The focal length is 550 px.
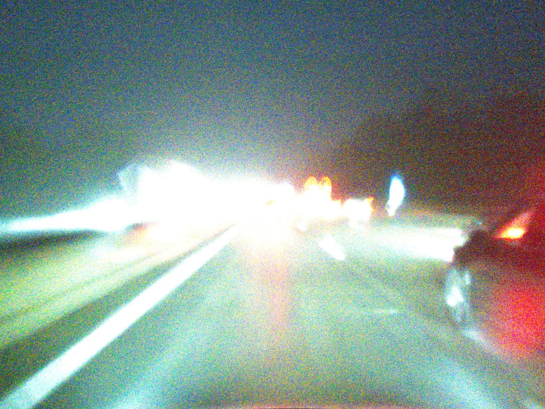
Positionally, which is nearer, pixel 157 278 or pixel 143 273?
pixel 157 278

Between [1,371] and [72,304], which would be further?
[72,304]

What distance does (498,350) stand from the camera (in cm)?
557

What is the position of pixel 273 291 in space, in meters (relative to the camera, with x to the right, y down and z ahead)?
(0.02, 1.44, 9.48)

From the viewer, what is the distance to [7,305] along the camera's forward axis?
235 inches

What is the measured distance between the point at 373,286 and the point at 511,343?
488 centimetres

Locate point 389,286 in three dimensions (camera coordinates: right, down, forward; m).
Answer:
(2.21, 1.48, 10.34)

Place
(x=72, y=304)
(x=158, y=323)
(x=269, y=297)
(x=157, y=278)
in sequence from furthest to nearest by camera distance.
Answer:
1. (x=157, y=278)
2. (x=269, y=297)
3. (x=72, y=304)
4. (x=158, y=323)

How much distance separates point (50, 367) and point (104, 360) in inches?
20.1

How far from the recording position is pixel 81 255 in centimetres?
850

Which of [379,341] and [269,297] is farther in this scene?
[269,297]

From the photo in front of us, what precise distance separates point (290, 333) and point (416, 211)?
60.8 metres

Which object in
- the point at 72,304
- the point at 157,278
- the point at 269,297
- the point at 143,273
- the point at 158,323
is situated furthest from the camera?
the point at 143,273

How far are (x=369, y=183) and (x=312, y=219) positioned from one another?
15.1 meters

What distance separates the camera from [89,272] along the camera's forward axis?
8682 mm

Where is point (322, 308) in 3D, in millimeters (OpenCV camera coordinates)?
(742, 1473, 8122)

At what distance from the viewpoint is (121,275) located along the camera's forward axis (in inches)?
398

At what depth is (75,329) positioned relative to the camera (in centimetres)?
669

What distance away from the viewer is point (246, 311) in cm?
787

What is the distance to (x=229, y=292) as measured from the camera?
9.45 meters

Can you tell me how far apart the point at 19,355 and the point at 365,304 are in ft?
15.9

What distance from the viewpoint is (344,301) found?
8773 millimetres

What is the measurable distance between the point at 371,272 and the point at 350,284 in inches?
67.9
